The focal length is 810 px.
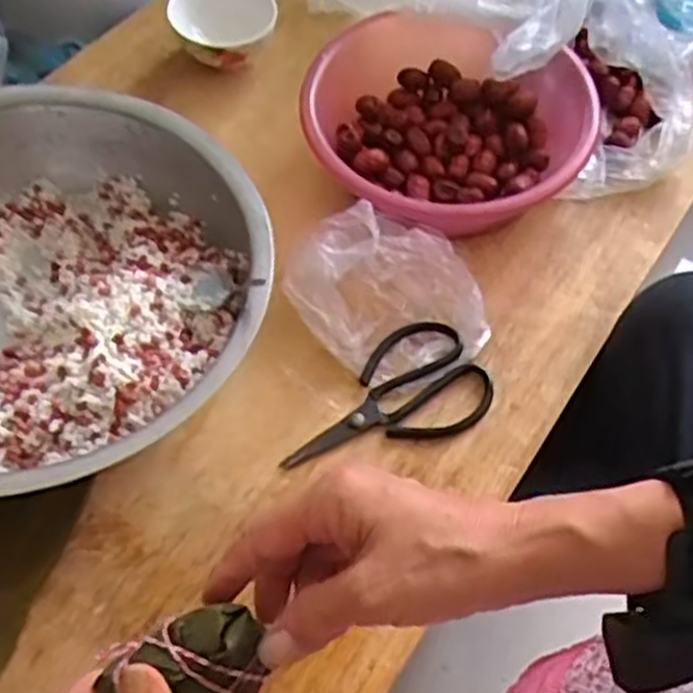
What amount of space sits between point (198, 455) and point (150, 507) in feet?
0.151

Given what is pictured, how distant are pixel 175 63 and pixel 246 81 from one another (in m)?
0.069

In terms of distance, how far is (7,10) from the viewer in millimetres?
816

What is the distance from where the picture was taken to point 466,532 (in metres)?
0.323

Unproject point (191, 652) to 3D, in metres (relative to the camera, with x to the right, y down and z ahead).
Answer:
(-0.064, 0.128, 0.339)

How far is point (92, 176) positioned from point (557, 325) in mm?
383

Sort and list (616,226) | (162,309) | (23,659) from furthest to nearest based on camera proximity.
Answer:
(616,226) > (162,309) > (23,659)

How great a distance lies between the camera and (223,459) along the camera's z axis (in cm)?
55.6

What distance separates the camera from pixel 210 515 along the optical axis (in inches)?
21.21

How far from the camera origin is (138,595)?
0.509m

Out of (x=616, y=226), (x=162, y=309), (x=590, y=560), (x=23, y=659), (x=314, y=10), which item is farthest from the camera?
(x=314, y=10)

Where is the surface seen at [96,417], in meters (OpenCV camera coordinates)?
(-0.151, 0.043, 0.497)

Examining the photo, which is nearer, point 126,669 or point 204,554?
point 126,669

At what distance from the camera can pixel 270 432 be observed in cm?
56.7

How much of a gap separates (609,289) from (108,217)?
39.8 cm

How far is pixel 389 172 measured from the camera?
2.198 feet

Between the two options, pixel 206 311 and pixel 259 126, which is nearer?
pixel 206 311

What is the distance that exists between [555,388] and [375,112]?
0.288 meters

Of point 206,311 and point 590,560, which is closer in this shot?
point 590,560

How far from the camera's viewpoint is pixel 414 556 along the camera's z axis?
1.063 feet

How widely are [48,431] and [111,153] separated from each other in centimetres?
24.6

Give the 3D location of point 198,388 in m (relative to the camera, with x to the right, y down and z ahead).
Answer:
(-0.091, 0.026, 0.504)

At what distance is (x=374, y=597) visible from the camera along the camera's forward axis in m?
0.319
